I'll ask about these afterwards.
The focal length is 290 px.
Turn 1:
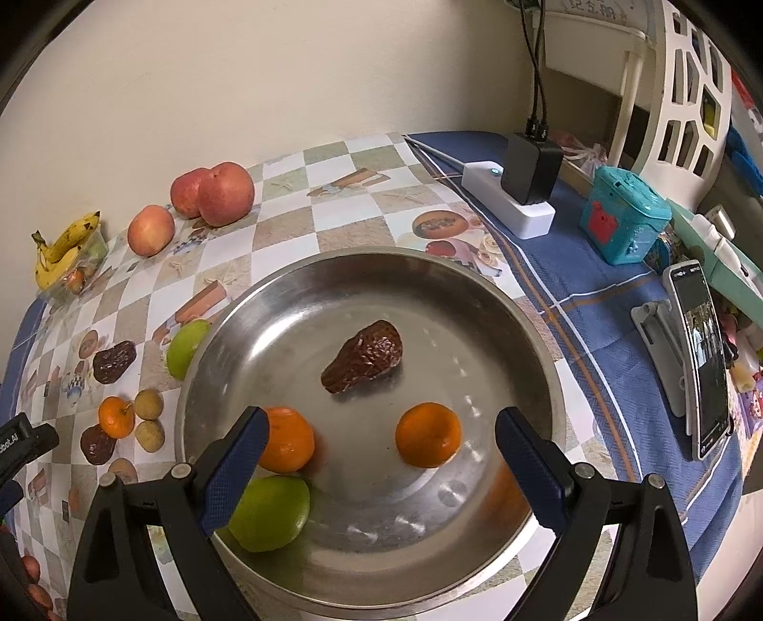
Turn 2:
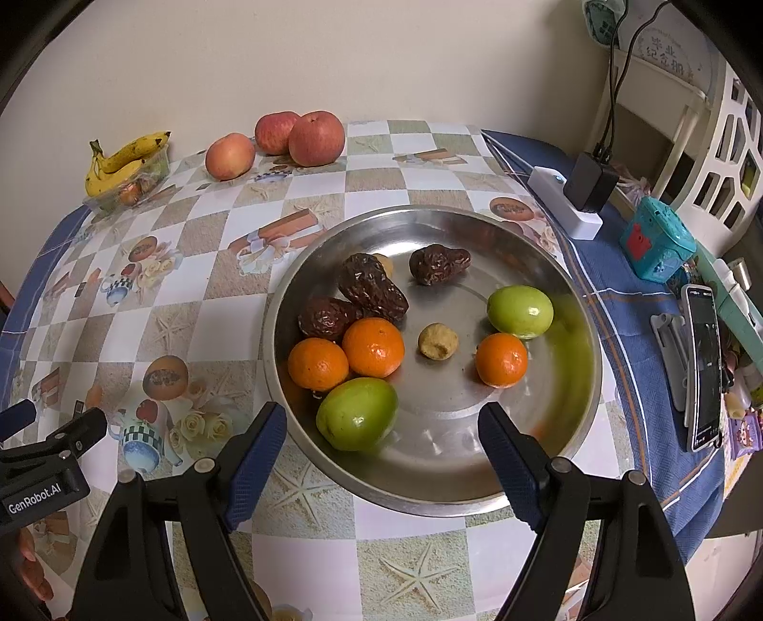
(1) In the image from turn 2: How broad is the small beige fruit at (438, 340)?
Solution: 1.0 inches.
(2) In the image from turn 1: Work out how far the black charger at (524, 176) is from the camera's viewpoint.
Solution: 8.6 inches.
